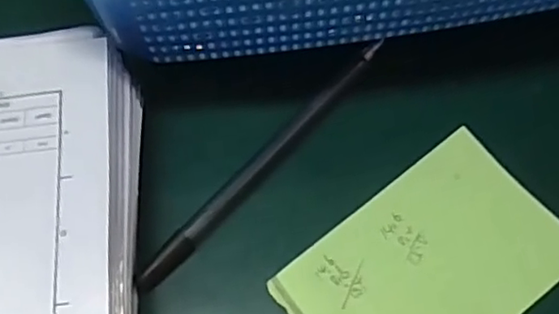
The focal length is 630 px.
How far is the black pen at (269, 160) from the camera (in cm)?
25.2
